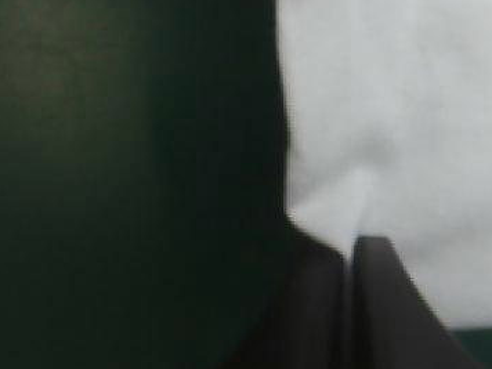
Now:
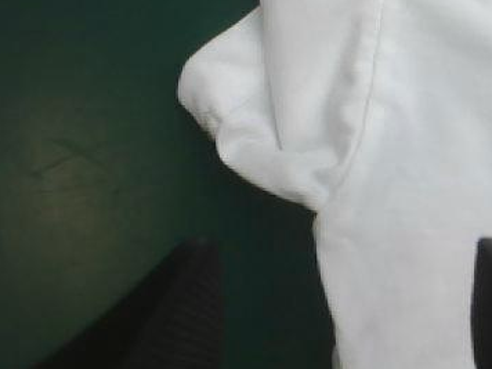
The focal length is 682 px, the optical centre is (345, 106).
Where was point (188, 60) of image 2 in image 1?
out of view
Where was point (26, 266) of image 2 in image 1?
out of view
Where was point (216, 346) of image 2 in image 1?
on the gripper
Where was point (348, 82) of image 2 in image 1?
out of view
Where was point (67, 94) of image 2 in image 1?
out of view
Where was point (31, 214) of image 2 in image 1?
out of view
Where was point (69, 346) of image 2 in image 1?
on the gripper
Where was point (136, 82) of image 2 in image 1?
out of view
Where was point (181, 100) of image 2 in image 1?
out of view
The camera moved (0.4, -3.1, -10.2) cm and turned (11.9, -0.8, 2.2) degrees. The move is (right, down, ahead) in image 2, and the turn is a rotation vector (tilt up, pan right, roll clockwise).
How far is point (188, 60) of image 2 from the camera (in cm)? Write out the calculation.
Same point in image 1: out of view, so can't triangulate
Depth ~ 22.5 cm
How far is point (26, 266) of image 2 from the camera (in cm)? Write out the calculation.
Same point in image 1: out of view, so can't triangulate
Depth ~ 23.5 cm
